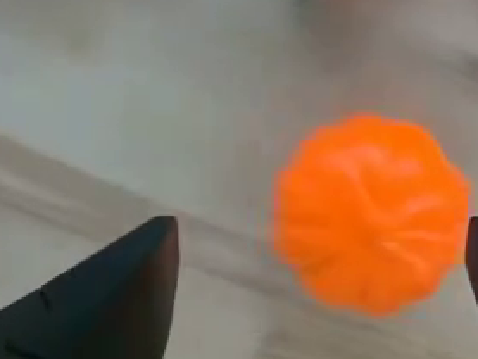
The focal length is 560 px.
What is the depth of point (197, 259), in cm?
17.6
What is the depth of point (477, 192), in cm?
17.0
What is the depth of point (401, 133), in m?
0.146
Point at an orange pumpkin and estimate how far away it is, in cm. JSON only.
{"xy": [370, 218], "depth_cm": 13.4}
